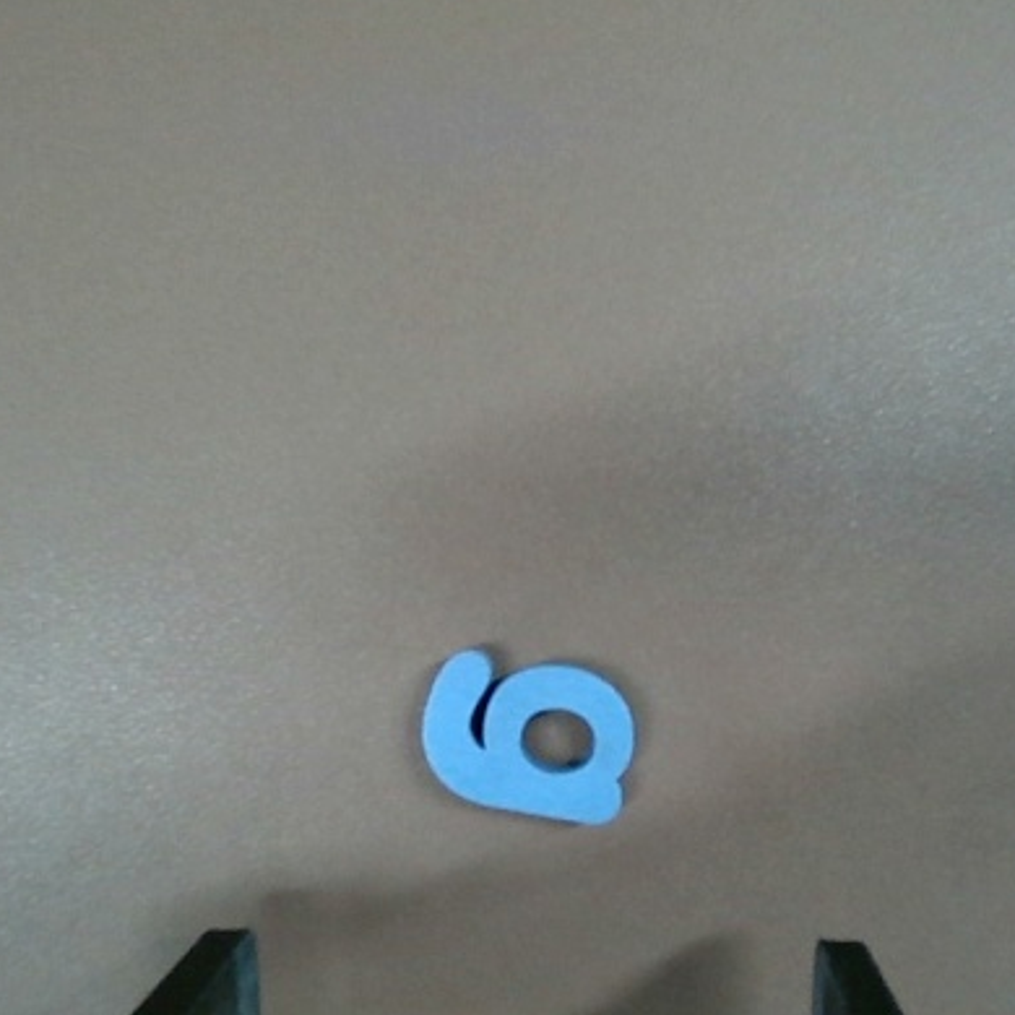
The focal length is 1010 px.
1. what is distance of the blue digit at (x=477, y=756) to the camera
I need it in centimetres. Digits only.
15.9
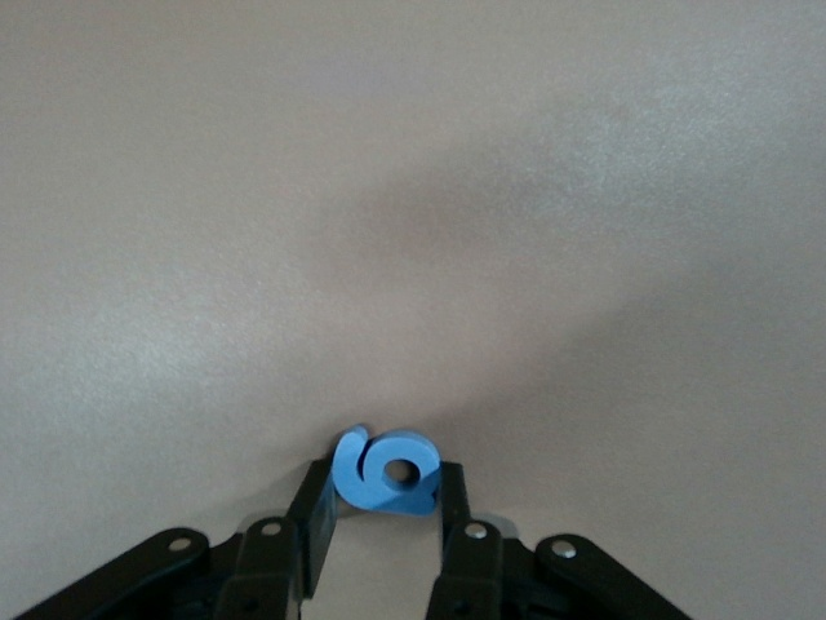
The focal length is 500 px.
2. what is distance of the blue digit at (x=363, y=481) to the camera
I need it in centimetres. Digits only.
15.1
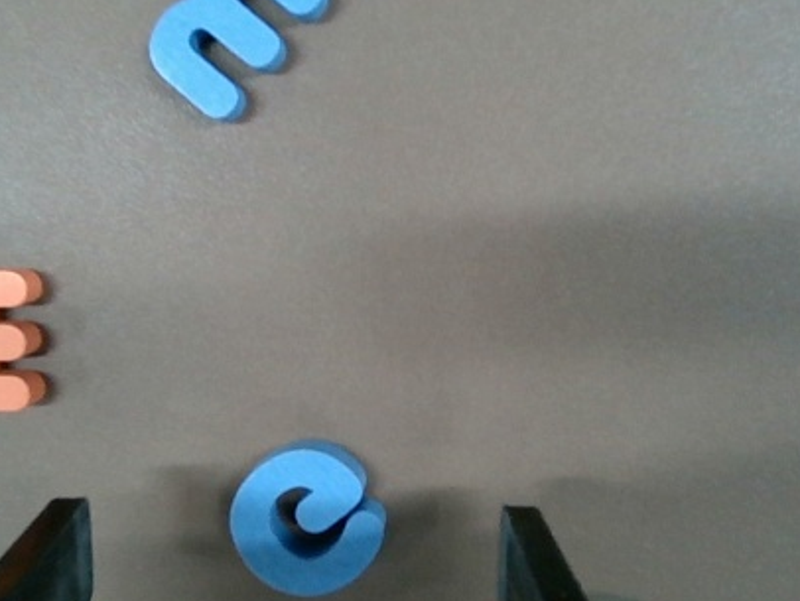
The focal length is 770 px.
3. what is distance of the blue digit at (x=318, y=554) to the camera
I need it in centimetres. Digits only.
16.4
